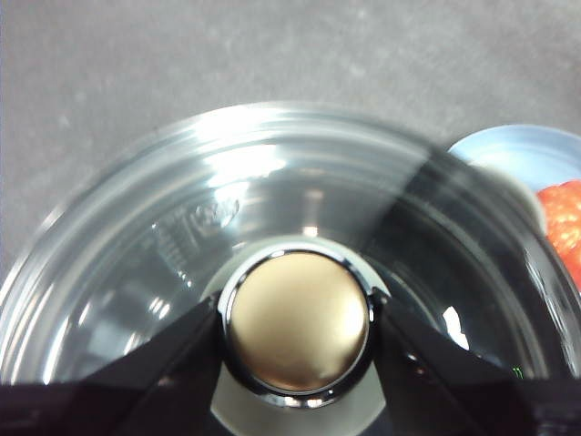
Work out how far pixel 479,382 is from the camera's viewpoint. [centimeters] About 7.6 cm
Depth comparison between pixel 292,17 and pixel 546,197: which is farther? Pixel 292,17
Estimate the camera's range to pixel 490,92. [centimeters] About 41.6 cm
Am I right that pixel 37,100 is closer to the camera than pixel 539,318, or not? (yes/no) No
